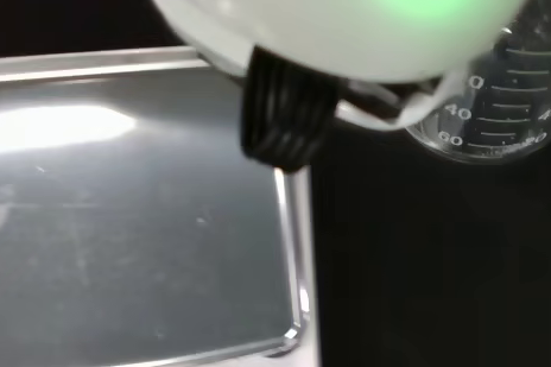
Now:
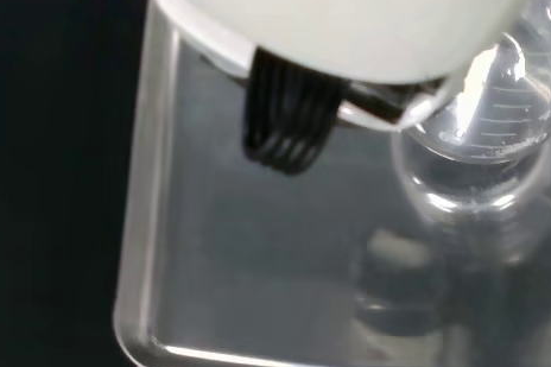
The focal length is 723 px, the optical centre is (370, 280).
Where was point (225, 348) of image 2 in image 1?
out of view
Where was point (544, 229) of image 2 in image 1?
[136, 286]
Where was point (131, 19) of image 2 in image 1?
out of view
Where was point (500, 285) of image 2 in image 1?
[107, 321]
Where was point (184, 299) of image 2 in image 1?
out of view
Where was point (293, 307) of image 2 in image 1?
out of view
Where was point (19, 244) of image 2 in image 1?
out of view
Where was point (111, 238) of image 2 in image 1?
out of view
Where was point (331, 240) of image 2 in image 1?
[0, 305]
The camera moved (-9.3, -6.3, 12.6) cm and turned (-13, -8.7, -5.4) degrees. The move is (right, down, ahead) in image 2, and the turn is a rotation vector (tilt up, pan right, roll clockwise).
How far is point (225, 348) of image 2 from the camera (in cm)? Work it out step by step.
In image 1: out of view, so can't triangulate
Estimated depth ≈ 18.8 cm
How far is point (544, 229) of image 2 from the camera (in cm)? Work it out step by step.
In image 1: (136, 286)
Lens distortion: small
Without the rotation = (136, 286) rotated by (13, 8.7, 5.4) degrees = (256, 105)
Shift in x = 256 − 544 = -288 px
Pixels from centre = 256 − 370 = -114 px
Depth = (focal length × move right − pixels from centre × move ahead) ÷ shift = (723 × (-9.3) − (-114) × 12.6) ÷ (-288) = (-6723.9 − (-1436.4)) ÷ (-288) = -5287.5 ÷ (-288) = 18.4 cm
